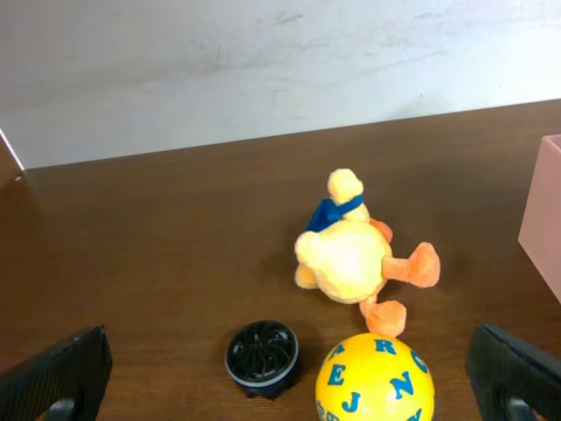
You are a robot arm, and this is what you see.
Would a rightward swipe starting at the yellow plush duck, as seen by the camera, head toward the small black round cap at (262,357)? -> No
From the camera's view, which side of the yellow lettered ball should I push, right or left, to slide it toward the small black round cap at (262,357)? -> Right
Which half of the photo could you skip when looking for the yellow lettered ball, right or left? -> Left
